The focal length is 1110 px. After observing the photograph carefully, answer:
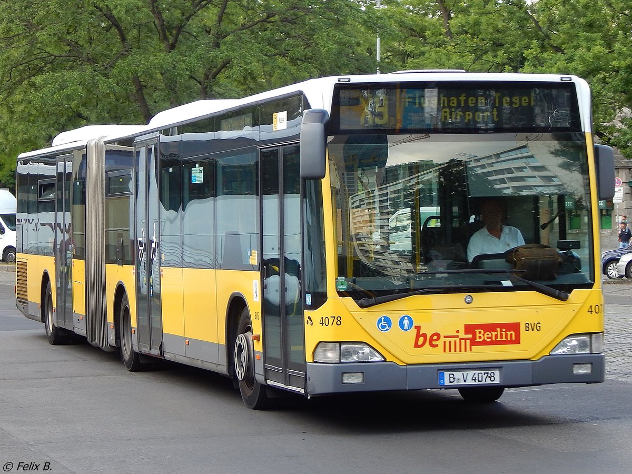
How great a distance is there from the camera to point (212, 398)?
11430 mm

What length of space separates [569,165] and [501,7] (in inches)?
1032

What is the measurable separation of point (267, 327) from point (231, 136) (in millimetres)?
2073

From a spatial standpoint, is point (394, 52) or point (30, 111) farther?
point (394, 52)

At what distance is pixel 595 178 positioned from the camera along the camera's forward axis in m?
9.24

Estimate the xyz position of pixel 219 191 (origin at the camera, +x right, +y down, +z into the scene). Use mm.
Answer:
(-968, -451, 11117)

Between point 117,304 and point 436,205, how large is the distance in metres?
7.16

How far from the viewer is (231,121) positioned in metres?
10.8

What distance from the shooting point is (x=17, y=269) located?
66.1 ft

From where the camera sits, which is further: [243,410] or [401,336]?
[243,410]

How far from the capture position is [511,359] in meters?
9.02

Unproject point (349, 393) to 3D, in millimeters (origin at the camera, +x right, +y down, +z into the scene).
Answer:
(268, 1232, 8758)

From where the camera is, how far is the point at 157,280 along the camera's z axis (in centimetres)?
1317

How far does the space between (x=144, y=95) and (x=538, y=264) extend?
25.4 m

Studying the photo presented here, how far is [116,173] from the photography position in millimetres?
14930

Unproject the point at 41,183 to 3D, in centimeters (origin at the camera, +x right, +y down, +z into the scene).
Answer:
(-462, -91, 1869)

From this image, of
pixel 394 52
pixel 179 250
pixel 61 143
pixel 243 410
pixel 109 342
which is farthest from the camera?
pixel 394 52

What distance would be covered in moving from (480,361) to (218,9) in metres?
26.8

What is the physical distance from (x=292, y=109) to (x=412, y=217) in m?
1.45

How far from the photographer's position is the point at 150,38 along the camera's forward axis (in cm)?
3281

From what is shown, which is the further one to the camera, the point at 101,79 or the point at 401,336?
the point at 101,79

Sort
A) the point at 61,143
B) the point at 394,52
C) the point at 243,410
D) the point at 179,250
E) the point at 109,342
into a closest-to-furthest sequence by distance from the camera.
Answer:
the point at 243,410
the point at 179,250
the point at 109,342
the point at 61,143
the point at 394,52

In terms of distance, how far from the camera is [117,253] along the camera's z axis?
48.6 ft
